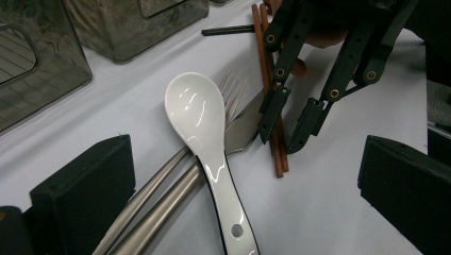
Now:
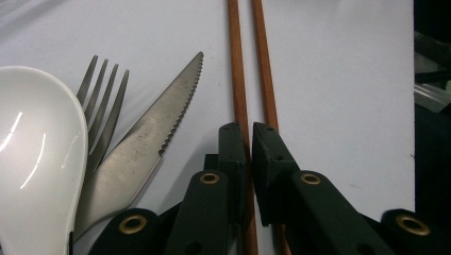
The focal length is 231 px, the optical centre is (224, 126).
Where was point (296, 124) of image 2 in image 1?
[341, 122]
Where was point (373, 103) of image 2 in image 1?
[396, 116]
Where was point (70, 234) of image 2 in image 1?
[221, 151]
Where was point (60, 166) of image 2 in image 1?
[212, 120]
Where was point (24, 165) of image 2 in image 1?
[197, 116]
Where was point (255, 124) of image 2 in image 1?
on the gripper
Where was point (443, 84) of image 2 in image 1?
out of view
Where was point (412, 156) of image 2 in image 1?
[426, 150]
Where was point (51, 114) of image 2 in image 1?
[206, 95]
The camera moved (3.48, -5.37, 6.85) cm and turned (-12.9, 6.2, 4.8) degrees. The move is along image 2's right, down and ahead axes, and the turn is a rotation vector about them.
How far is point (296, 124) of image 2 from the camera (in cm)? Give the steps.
Match in image 1: (341, 122)
Lens distortion: small
With the camera's turn undone = (341, 122) rotated by (12.9, -6.2, -4.8) degrees = (311, 62)
Shift in y = 62 − 124 = -62 px
Pixels from centre = 62 − 126 = -64 px
Depth = (focal length × move down − pixels from centre × move ahead) ÷ shift = (231 × (-5.37) − (-64) × 6.85) ÷ (-62) = (-1240.47 − (-438.4)) ÷ (-62) = -802.07 ÷ (-62) = 12.9 cm
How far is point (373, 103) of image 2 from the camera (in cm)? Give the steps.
Match in image 1: (396, 116)
Lens distortion: small
With the camera's turn undone = (396, 116) rotated by (12.9, -6.2, -4.8) degrees = (362, 52)
Shift in y = 52 − 103 = -51 px
Pixels from centre = 52 − 126 = -74 px
Depth = (focal length × move down − pixels from centre × move ahead) ÷ shift = (231 × (-5.37) − (-74) × 6.85) ÷ (-51) = (-1240.47 − (-506.9)) ÷ (-51) = -733.57 ÷ (-51) = 14.4 cm
